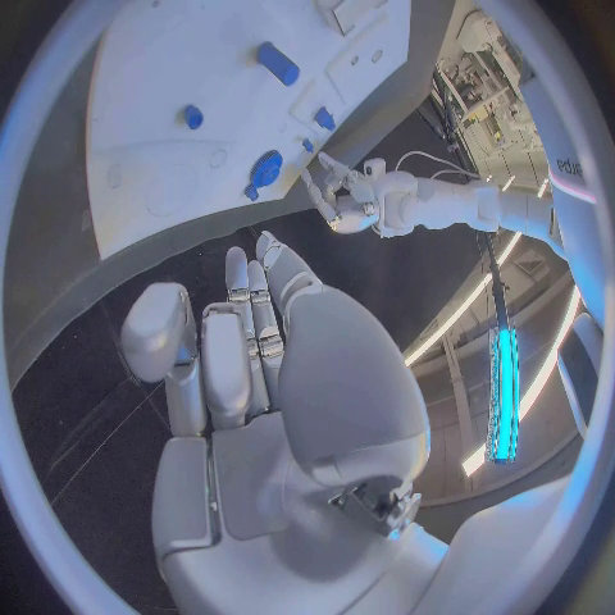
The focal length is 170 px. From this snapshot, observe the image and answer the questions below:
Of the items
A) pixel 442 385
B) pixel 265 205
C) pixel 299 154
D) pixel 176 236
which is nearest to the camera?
pixel 176 236

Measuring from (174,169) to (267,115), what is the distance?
0.119 metres

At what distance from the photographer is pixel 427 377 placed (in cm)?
227.0

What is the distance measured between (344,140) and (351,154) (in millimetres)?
160

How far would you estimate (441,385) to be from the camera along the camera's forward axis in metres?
1.985

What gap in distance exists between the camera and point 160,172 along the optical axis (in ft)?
0.385

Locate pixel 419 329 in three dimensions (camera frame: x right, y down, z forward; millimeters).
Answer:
(865, 135, 1086)

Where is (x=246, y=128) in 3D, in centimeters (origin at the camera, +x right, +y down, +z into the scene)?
(-6.4, -16.9, 15.7)

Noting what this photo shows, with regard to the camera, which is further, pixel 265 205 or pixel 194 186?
pixel 265 205

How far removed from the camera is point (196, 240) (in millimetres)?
271

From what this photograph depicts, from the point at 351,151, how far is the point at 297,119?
1.221 feet

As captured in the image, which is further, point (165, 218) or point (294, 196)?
point (294, 196)

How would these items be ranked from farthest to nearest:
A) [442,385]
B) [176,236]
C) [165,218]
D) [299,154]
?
[442,385] → [299,154] → [176,236] → [165,218]

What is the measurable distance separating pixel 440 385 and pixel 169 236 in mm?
3083

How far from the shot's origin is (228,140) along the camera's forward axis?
0.504 feet

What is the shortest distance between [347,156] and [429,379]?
2.876 m

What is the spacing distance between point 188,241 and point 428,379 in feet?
10.325

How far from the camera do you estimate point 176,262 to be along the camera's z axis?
25.29 inches

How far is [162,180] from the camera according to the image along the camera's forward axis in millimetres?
126

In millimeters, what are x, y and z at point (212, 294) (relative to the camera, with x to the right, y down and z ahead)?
(-422, -48, 754)

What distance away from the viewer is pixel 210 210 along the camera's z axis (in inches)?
9.36

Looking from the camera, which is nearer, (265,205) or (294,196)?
(265,205)

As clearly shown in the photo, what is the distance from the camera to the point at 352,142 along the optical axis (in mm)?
408
